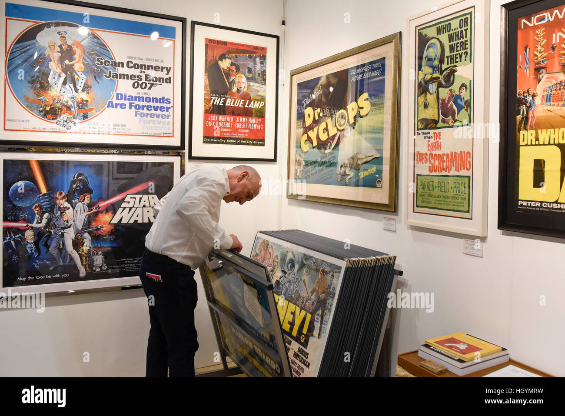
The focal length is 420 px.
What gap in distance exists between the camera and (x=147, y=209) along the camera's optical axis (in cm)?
337

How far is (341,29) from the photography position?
3.12 metres

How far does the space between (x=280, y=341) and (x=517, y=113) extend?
1512 millimetres

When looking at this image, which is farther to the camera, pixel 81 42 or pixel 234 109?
pixel 234 109

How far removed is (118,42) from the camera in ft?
10.6

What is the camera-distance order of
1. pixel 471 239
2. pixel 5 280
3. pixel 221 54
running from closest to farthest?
1. pixel 471 239
2. pixel 5 280
3. pixel 221 54

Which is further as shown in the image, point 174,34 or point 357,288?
point 174,34

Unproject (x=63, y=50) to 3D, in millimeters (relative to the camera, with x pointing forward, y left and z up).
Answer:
(3057, 1590, 1146)

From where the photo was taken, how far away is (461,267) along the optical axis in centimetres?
215

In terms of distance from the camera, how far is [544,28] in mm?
1757

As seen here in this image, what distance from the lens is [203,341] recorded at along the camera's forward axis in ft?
11.9

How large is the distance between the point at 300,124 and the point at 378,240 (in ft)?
4.37

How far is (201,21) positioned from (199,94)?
0.61m

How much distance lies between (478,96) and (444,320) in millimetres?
1158

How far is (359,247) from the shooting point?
275 cm

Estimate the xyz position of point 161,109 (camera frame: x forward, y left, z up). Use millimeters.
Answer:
(3393, 976, 792)

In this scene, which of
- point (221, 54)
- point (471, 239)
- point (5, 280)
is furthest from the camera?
point (221, 54)

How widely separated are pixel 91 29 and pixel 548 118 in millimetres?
3046

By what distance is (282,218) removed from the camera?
3922 mm

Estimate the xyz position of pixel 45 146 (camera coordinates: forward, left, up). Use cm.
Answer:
(304, 171, 45)

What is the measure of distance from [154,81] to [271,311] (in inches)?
88.8

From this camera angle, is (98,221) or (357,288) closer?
(357,288)

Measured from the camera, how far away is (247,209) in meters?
3.80
